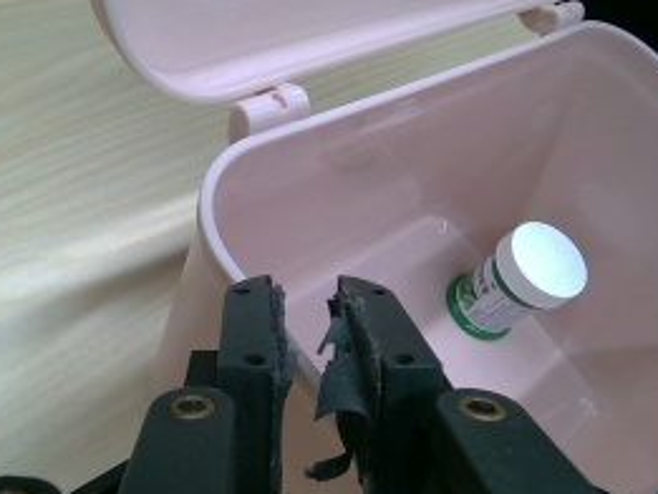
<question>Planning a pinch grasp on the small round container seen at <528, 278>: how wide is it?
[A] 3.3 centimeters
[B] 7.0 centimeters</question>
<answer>A</answer>
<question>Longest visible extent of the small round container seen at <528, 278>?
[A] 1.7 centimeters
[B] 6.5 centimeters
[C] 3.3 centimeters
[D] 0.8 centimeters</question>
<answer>B</answer>
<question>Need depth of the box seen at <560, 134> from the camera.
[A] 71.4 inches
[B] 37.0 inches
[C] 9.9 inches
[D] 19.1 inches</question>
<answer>C</answer>
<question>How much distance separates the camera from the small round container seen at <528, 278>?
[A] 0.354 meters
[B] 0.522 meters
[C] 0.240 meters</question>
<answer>C</answer>
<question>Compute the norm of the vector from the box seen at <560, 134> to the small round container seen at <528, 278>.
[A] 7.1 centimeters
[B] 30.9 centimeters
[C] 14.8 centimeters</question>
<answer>A</answer>
